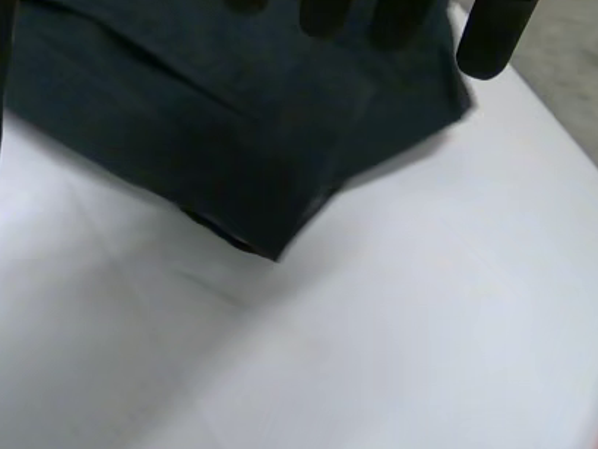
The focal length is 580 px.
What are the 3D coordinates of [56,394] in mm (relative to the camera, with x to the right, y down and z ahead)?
(-83, 58, 193)

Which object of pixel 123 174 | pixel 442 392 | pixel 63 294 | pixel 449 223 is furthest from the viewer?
pixel 449 223

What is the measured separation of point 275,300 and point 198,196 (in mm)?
60

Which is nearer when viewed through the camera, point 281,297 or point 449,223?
point 281,297

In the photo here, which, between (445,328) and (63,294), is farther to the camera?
(445,328)

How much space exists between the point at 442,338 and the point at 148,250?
0.171m

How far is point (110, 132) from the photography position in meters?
0.254

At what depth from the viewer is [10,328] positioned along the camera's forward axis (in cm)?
19.4

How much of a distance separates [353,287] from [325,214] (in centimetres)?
4.5

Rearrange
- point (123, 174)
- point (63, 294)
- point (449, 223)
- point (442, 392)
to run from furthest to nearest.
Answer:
1. point (449, 223)
2. point (442, 392)
3. point (123, 174)
4. point (63, 294)

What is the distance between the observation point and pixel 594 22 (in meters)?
0.587

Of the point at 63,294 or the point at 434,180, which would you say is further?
the point at 434,180

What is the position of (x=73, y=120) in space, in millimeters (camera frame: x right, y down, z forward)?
(-101, -47, 249)

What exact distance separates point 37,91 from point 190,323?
0.124 metres

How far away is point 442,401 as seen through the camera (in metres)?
0.300

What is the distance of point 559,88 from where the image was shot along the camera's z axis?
2.053 feet

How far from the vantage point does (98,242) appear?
230mm

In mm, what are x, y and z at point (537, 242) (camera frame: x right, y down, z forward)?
(177, 12, 449)

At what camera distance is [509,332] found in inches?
14.36

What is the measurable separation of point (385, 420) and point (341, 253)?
8.6 cm

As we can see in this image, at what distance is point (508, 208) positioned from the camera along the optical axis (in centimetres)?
45.1

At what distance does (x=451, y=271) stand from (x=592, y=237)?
0.219 metres

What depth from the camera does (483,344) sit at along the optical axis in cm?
34.3
